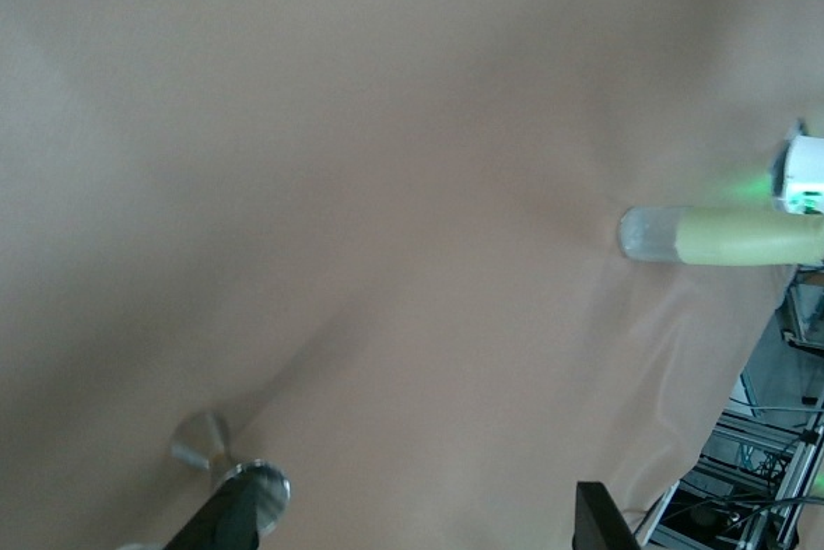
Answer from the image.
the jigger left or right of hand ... Left.
